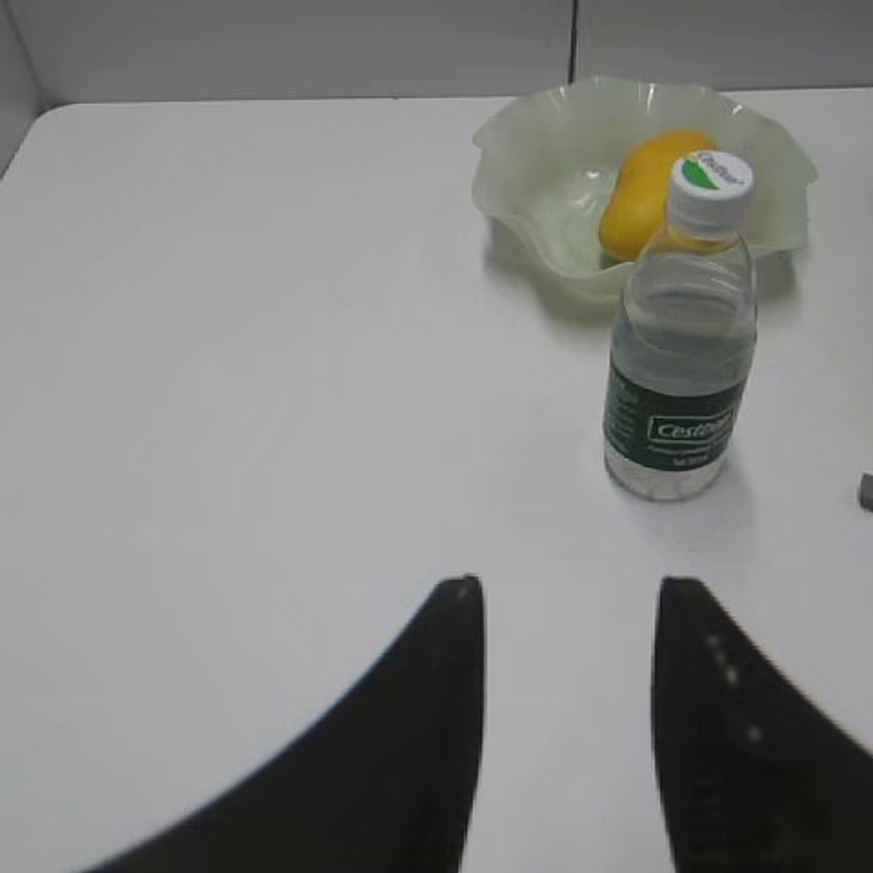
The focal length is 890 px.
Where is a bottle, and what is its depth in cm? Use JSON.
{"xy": [686, 319], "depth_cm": 35.7}
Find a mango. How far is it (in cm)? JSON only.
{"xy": [633, 217], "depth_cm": 52.5}
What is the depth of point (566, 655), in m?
0.38
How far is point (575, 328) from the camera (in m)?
0.52
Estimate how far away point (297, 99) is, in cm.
68.3
